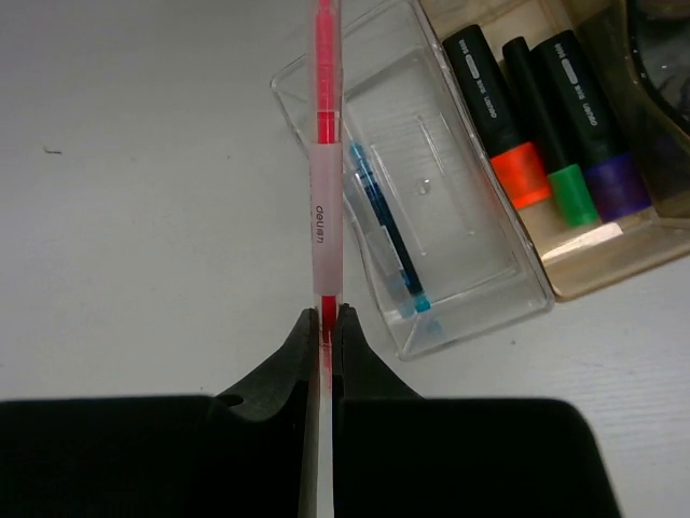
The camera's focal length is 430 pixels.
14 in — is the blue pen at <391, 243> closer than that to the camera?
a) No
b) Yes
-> b)
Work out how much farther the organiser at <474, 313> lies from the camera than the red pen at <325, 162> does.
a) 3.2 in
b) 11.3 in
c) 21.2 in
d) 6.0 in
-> d)
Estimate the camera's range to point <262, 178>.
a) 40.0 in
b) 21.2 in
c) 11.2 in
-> c)
